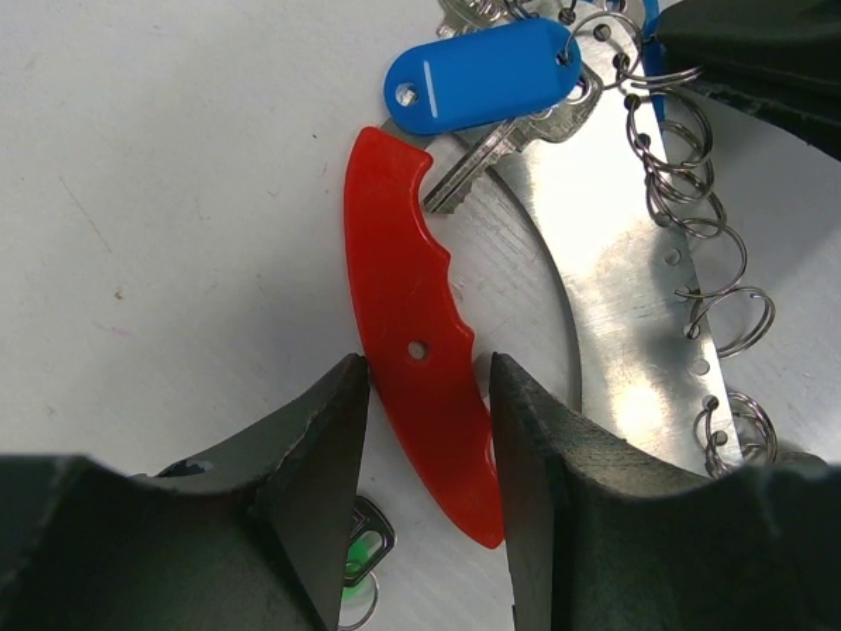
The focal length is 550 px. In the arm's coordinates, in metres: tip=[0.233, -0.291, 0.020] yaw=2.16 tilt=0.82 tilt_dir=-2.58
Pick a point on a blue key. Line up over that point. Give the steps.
Blue key: at (509, 71)
Where the gripper would land: (430, 365)
Error right in the picture ≈ 0.018 m
Error up in the picture ≈ 0.074 m
Picture right, in the arm's axes = (cos(yaw), sin(yaw)) = (cos(2.16), sin(2.16)) = (-0.556, 0.831)
Picture up, in the arm's axes = (-sin(yaw), cos(yaw)) = (-0.831, -0.556)
Move = error right × picture right + error up × picture up = 0.018 × (-0.556, 0.831) + 0.074 × (-0.831, -0.556) = (-0.072, -0.026) m
New position = tip + move = (0.233, -0.291) + (-0.072, -0.026) = (0.161, -0.317) m
Distance to move = √((-0.072)² + (-0.026)²) = 0.077 m
Lined up already (within 0.02 m)? 0.077 ≥ 0.02, so no
